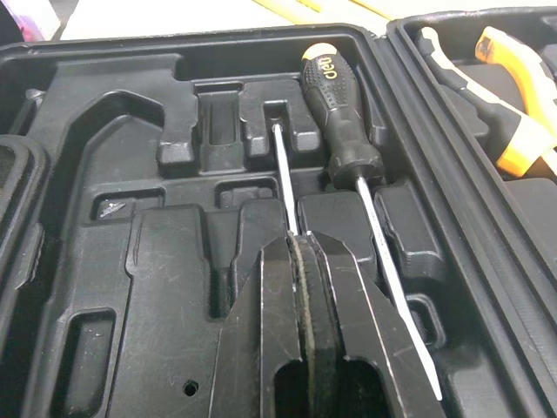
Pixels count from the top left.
Please determine whether the point at <412, 57> is closer to the camera than the point at <261, 320>.
No
Please determine whether the point at <166, 387> is closer to the camera than the point at <23, 145>.
Yes
Please determine whether the point at <346, 397> is closer to the camera than the point at <63, 248>.
Yes
Find the real distance, not the image one, between the point at <412, 57> and the point at <86, 26>.
203 mm
The point at <86, 26> is less than 120 mm from camera, true?
No
Based on this photo, what's the distance between the point at <166, 387> and the point at <346, 397>?
48 mm
